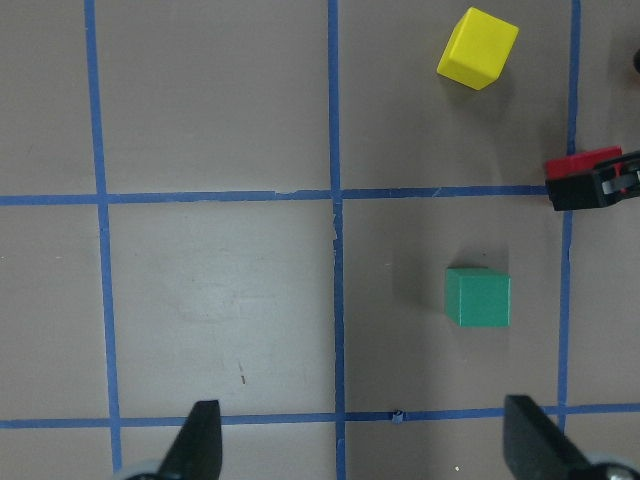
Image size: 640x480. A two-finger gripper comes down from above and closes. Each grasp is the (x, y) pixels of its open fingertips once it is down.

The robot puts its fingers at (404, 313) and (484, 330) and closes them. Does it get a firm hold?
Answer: No

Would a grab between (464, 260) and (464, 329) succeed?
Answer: Yes

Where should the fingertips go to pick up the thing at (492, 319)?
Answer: [[433, 289], [514, 303]]

